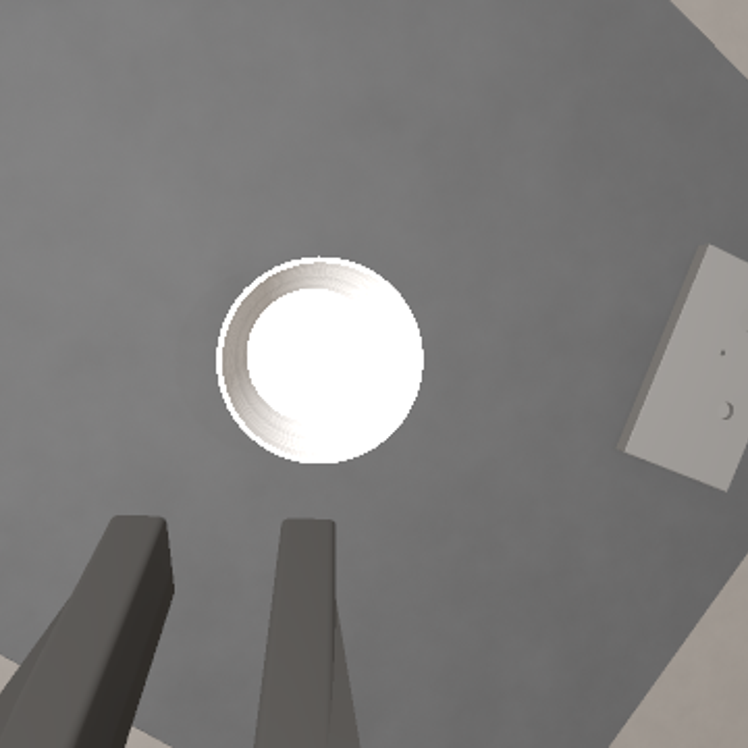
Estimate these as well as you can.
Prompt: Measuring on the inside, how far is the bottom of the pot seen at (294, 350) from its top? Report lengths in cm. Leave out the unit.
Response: 5.0

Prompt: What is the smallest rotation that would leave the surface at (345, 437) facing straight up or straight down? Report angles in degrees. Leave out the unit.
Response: 75

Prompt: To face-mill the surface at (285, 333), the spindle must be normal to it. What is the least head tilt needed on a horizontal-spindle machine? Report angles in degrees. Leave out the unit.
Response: 90

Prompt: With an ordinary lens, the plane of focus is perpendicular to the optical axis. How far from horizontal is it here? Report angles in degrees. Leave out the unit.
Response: 13

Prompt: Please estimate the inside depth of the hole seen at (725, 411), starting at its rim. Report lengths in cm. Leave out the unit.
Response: 0.4

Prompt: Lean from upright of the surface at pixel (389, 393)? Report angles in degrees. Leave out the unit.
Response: 15

